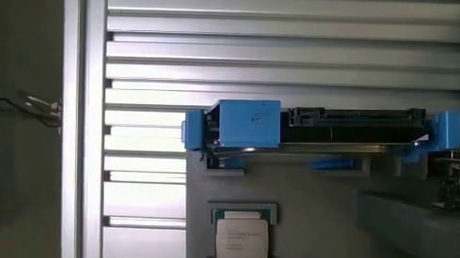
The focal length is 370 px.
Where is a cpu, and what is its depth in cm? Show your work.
Pixel: (242, 241)
Edge pixels: (215, 241), (268, 241)
Size in the image = 268 - 215 = 53 px
Physical size ≈ 4.3 cm
Depth = focal length × physical size / size in the image = 370 × 4.3 / 53 = 30.0 cm
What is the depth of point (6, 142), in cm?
113.3
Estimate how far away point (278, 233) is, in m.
0.312
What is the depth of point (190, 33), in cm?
31.4
